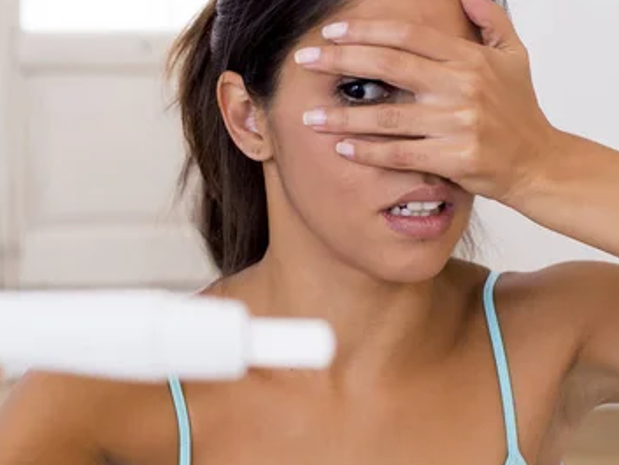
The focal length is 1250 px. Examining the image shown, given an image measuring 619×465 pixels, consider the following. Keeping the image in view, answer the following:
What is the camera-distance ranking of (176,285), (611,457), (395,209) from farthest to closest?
(176,285), (611,457), (395,209)

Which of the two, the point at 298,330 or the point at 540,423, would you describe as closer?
the point at 298,330

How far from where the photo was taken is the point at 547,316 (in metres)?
1.14

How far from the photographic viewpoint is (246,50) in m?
1.12

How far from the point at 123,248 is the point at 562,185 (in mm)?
2784

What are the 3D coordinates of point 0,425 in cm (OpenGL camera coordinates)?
(-24, -15, -97)

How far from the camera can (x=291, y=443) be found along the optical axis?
110 cm

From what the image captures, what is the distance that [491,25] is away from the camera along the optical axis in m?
0.99

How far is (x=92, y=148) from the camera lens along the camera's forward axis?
11.9 feet

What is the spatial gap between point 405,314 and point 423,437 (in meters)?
0.11

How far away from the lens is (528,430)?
1110mm

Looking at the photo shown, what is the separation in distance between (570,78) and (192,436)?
231 centimetres

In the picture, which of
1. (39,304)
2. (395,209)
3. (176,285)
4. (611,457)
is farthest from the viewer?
(176,285)

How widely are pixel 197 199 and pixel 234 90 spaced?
0.72 ft

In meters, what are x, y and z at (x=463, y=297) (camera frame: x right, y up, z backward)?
(0.15, -0.06, -1.18)

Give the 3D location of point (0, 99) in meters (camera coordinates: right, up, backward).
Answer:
(-0.87, 0.38, -3.53)

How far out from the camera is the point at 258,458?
108cm

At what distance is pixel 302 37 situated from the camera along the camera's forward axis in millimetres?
1068

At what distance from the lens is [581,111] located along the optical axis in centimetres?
318

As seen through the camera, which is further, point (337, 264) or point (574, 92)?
point (574, 92)

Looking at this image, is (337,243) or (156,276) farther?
(156,276)

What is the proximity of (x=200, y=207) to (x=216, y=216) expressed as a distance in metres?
0.02

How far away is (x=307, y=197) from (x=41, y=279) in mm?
2651
